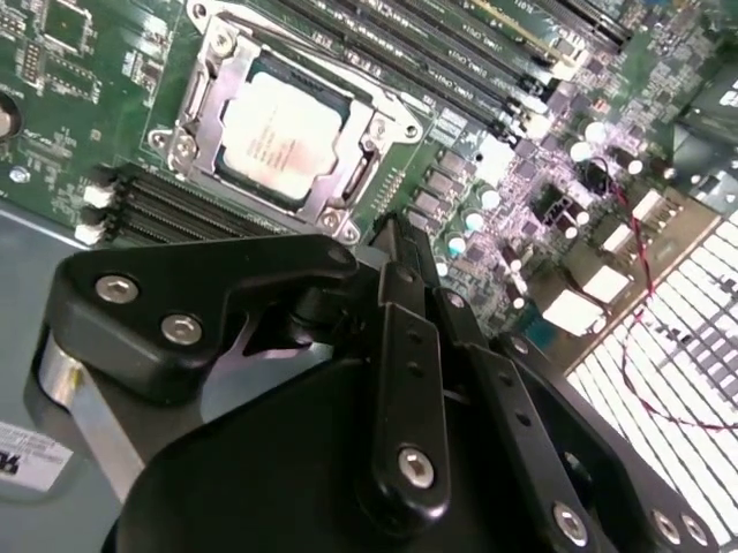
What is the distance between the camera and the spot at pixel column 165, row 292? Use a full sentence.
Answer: Seen from the camera, the spot at pixel column 165, row 292 lies at a depth of 78 millimetres.
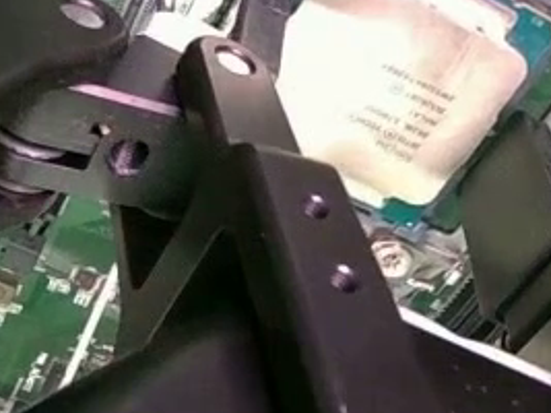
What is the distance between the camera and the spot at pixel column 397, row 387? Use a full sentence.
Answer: Seen from the camera, the spot at pixel column 397, row 387 lies at a depth of 72 millimetres.
